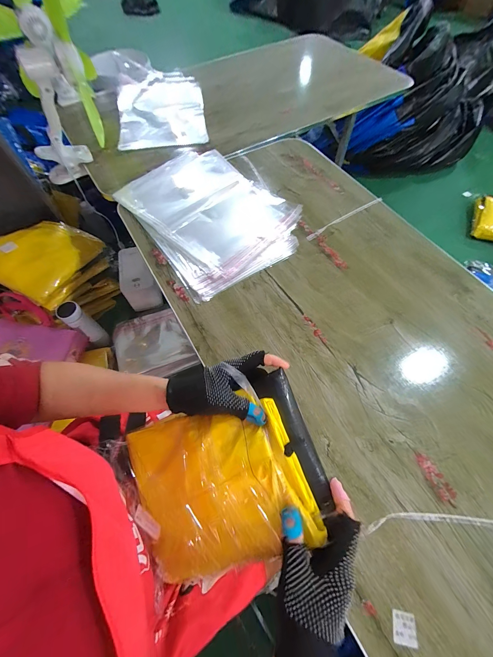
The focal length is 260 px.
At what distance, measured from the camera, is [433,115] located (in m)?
1.265

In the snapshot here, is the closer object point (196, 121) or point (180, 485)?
point (180, 485)

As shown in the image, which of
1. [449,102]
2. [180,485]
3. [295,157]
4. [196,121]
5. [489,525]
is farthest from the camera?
[449,102]

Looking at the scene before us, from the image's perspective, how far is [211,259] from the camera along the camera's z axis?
578 mm

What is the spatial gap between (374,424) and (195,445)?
29.0 centimetres

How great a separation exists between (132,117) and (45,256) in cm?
48.9

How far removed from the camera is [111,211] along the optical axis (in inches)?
39.80

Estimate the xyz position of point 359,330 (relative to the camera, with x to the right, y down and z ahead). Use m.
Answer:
(0.219, 0.004, 0.509)

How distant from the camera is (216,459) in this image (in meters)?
0.308

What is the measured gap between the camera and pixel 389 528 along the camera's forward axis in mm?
363

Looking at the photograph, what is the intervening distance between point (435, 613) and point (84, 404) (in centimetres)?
51.2

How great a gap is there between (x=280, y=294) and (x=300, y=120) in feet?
2.878

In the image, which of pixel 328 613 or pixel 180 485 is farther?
pixel 180 485

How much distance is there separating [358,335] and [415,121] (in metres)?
1.400

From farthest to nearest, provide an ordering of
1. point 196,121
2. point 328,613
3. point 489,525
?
point 196,121
point 489,525
point 328,613

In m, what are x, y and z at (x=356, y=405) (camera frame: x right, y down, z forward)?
(0.184, 0.129, 0.441)

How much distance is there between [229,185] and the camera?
693 millimetres

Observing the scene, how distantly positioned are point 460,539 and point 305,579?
0.895ft

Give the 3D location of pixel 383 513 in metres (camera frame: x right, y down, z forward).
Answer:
(0.193, 0.261, 0.369)

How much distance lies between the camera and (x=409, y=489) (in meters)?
0.384

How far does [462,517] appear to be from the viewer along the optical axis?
1.213 feet

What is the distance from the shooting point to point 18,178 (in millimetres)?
747

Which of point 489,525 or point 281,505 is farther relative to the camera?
point 489,525
